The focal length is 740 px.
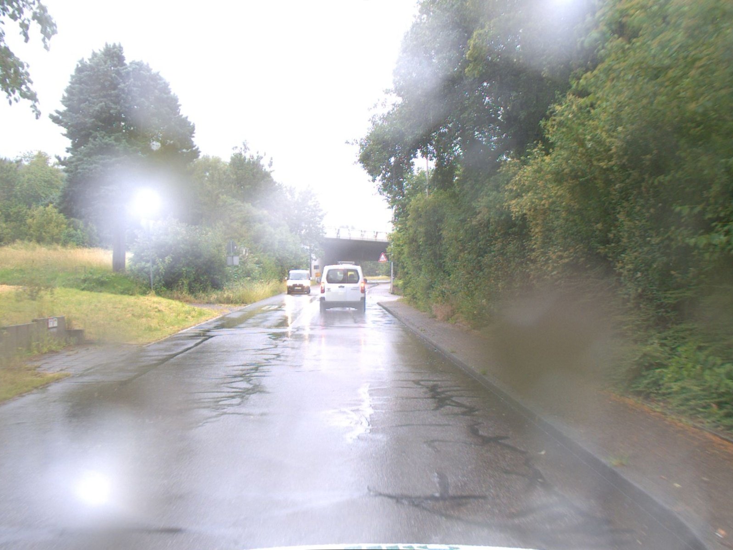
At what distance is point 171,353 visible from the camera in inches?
583

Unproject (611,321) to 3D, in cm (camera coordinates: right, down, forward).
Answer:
(346, 63, 1047)

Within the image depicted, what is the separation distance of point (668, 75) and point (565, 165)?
3.42 meters

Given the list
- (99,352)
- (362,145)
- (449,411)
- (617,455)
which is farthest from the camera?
(362,145)

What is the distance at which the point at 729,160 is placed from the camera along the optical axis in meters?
6.71

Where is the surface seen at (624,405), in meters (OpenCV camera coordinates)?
(2.80, 1.35, 8.07)

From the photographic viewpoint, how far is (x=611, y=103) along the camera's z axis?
28.6 ft

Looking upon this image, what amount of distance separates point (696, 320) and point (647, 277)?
1.08 metres

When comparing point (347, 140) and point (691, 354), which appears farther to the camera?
point (347, 140)

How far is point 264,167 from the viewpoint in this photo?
7836 cm

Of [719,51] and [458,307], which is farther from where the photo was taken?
[458,307]

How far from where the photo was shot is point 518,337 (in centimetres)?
1316

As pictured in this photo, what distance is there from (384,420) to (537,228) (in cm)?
739

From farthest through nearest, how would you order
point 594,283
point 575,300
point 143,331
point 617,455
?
point 143,331, point 575,300, point 594,283, point 617,455

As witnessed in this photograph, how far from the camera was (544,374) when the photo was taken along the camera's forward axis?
10203mm

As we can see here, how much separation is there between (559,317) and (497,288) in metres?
4.27

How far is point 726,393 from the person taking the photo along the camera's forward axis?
6.54 meters

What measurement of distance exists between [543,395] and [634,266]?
2304 mm

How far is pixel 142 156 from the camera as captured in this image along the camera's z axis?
38.7 meters

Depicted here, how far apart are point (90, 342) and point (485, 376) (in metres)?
9.83

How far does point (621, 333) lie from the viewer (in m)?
10.9

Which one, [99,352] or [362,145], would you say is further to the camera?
[362,145]

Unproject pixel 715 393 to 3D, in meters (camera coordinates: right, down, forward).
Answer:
(3.20, 1.03, 6.80)
